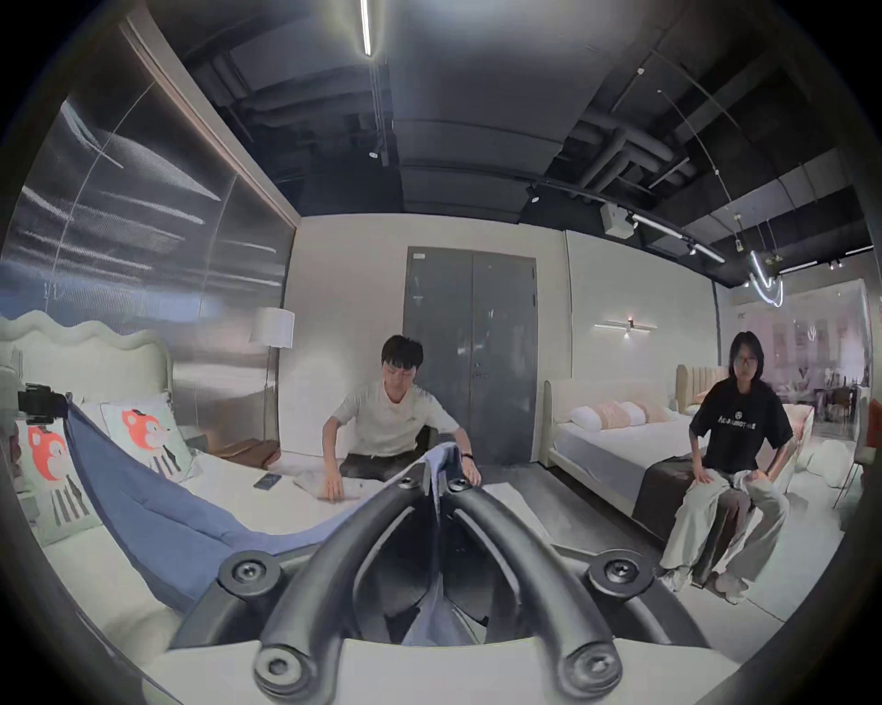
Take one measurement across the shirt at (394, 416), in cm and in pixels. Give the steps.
Real size ≈ 43.1 cm
Edges: (378, 380), (409, 450)
Size in the image = √((409 - 378)² + (450 - 380)²) = 77 px
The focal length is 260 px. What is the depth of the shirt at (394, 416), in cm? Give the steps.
Depth = focal length × real size / size in the image = 260 × 43.1 / 77 = 145.5 cm
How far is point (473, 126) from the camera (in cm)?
142.6
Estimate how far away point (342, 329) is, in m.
2.578
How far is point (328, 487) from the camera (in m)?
0.842
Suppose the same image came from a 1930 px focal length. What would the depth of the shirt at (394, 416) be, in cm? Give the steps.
Depth = focal length × real size / size in the image = 1930 × 43.1 / 77 = 1080.3 cm
